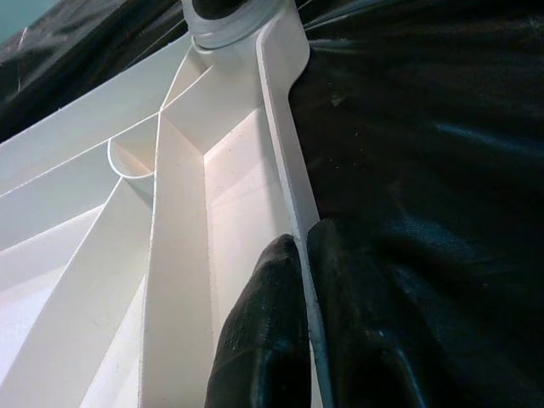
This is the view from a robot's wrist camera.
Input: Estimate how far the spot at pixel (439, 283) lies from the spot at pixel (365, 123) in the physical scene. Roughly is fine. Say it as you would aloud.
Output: Three inches.
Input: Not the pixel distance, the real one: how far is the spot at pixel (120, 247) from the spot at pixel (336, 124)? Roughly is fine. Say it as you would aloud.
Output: Five inches.
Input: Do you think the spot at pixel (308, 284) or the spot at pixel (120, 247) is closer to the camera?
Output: The spot at pixel (308, 284).
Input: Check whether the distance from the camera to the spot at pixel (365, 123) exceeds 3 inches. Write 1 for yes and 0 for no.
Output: 1
